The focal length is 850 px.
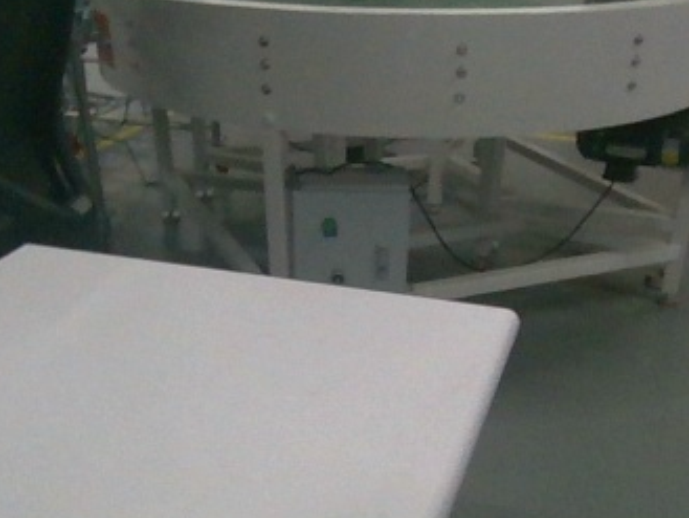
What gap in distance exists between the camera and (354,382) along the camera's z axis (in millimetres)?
622

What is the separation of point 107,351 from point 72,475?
162mm

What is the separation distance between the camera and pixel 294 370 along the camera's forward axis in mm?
641

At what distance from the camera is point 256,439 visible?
55.9cm

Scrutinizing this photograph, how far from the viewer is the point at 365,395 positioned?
1.987 ft

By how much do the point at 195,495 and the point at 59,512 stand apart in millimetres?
80

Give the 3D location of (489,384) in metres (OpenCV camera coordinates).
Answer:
(0.107, 0.094, 0.619)

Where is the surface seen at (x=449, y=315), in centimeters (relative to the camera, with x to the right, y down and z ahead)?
(8.8, 4.8, 71.0)

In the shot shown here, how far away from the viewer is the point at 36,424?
0.584 metres

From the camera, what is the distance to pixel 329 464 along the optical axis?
53.1 centimetres

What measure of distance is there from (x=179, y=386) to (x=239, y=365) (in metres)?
0.051

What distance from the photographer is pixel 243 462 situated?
0.536 m

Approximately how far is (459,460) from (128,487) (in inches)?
8.23

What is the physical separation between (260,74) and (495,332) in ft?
3.770

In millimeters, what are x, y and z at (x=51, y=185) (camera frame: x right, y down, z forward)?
(-523, -127, 1566)

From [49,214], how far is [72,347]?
0.806m

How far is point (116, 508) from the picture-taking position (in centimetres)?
49.8

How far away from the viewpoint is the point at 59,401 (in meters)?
0.610
